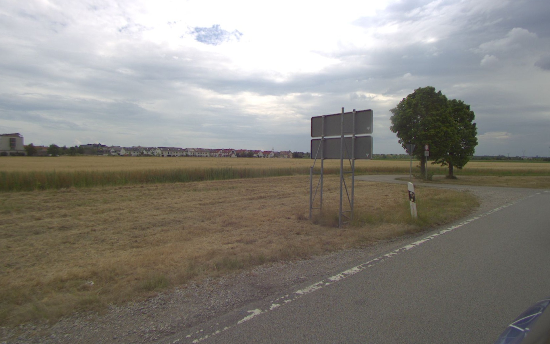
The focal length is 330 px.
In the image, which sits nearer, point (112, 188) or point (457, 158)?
point (112, 188)

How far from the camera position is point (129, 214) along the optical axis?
913cm

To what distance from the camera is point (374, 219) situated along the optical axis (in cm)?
851

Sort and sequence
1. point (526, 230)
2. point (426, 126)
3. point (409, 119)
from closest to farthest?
1. point (526, 230)
2. point (426, 126)
3. point (409, 119)

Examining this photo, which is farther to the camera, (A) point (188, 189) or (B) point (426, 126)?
(B) point (426, 126)

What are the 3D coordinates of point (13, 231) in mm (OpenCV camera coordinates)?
(-5717, 1252, 6862)

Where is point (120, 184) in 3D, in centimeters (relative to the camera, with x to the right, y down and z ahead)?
(-851, 67, 1751)

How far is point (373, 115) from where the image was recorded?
8.35 metres

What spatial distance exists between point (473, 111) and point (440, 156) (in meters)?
5.55

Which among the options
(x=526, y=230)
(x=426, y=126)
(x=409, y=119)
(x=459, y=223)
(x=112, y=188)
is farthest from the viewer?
(x=409, y=119)

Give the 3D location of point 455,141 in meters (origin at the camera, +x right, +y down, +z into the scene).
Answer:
(17.87, -2.93, 33.27)

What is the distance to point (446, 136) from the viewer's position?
2942 cm

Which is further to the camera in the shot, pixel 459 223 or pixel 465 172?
pixel 465 172

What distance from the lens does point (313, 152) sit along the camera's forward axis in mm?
9909

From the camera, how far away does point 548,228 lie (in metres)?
7.76

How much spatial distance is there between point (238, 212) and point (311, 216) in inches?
98.1

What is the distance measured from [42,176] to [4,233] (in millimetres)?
10955

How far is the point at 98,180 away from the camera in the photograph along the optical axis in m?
17.6

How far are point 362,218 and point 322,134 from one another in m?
2.53

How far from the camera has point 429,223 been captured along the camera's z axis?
26.1 ft

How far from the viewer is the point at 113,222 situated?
325 inches

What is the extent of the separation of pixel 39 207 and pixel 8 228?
11.0 feet

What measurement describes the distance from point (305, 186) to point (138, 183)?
31.4 feet
